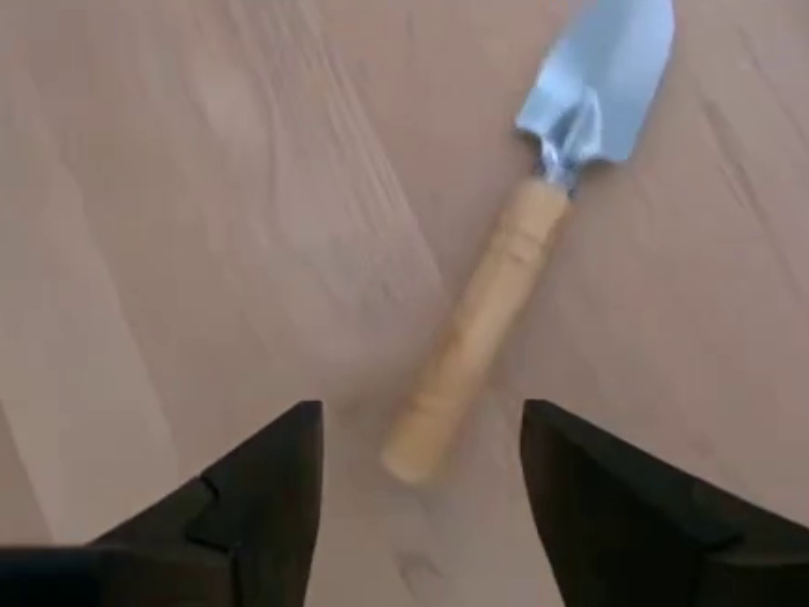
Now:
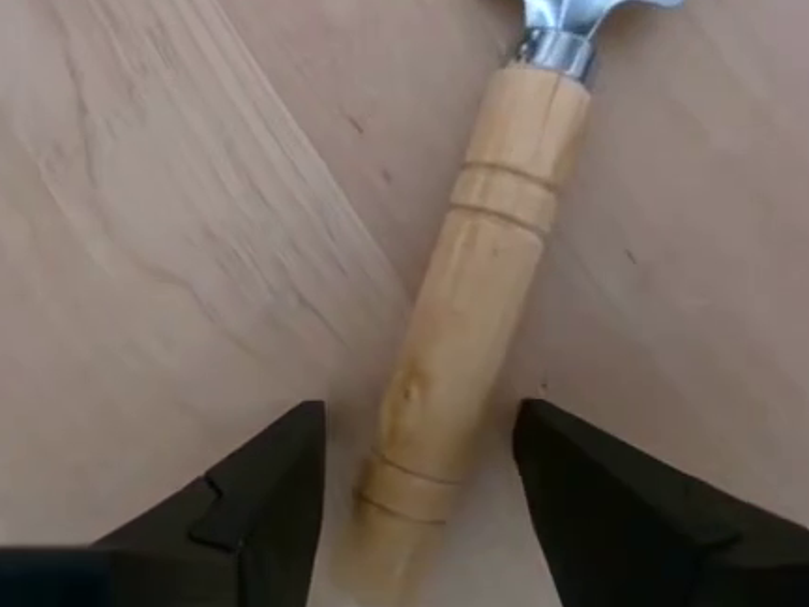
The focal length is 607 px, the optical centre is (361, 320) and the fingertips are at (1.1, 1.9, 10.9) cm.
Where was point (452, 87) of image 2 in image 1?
[492, 184]
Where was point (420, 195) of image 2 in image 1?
[465, 239]
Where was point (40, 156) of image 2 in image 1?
[246, 189]
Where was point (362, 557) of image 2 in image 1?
[410, 435]
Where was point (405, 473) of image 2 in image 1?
[439, 392]
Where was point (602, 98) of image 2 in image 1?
[579, 208]
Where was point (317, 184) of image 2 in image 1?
[406, 223]
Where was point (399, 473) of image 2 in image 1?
[434, 395]
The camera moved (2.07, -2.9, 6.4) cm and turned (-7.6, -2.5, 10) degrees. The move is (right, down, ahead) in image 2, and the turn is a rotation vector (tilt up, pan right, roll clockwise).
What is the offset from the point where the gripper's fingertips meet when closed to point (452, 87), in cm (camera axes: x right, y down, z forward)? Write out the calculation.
Same point in image 1: (492, 184)
Lens distortion: small
Without the rotation = (492, 184) rotated by (7.6, 2.5, -10) degrees = (492, 70)
Shift in x = 492 - 452 = 40 px
Pixels from centre = 492 - 361 = 131 px
Depth = (focal length * move right - pixels from centre * move ahead) / shift = (607 * 2.07 - 131 * 6.4) / 40 = (1256.49 - 838.4) / 40 = 418.09 / 40 = 10.5 cm
Right of the camera = (x - centre x) * depth / focal length = (452 - 361) * 10.5 / 607 = 1.6 cm
Down from the camera = (y - centre y) * depth / focal length = (87 - 320) * 10.5 / 607 = -4.0 cm
From the fingertips = (right, down, depth) - fingertips = (1.6, -4.0, 10.5) - (1.1, 1.9, 10.9) = (0.5, -5.9, -0.4) cm
Between the fingers? no
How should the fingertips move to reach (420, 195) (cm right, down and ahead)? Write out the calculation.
Same point in image 1: (465, 239)
Lens distortion: small
Without the rotation = (465, 239) rotated by (7.6, 2.5, -10) degrees = (472, 134)
Shift in y = 134 - 195 = -61 px
Pixels from centre = 134 - 320 = -186 px
Depth = (focal length * move down - pixels from centre * move ahead) / shift = (607 * (-2.9) - (-186) * 6.4) / (-61) = (-1760.3 - (-1190.4)) / (-61) = -569.9 / (-61) = 9.3 cm
Right of the camera = (x - centre x) * depth / focal length = (420 - 361) * 9.3 / 607 = 0.9 cm
Down from the camera = (y - centre y) * depth / focal length = (195 - 320) * 9.3 / 607 = -1.9 cm
From the fingertips = (right, down, depth) - fingertips = (0.9, -1.9, 9.3) - (1.1, 1.9, 10.9) = (-0.2, -3.8, -1.6) cm
Between the fingers? no
